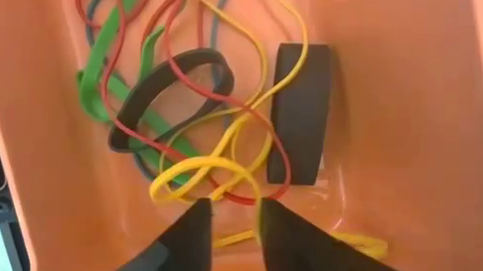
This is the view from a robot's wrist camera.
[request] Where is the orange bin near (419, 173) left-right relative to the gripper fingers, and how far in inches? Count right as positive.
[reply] 2.0
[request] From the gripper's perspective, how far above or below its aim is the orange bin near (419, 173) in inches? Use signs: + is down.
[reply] -0.7
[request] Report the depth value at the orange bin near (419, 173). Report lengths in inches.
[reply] 3.6
